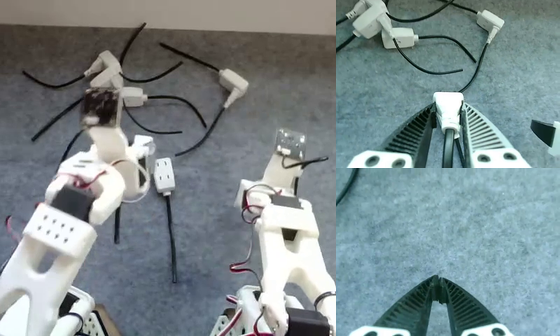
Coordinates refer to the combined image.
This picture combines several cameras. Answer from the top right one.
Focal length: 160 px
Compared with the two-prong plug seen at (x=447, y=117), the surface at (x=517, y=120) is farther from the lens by 6in.
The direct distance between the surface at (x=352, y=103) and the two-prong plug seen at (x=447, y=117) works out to 7in.
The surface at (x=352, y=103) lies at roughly 9in from the camera.
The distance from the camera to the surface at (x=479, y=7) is 14in.
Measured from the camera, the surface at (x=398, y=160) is 3in away.
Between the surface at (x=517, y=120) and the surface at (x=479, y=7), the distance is 10in.
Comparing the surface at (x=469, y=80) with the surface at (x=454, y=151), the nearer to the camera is the surface at (x=454, y=151).
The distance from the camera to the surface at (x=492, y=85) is 11in.
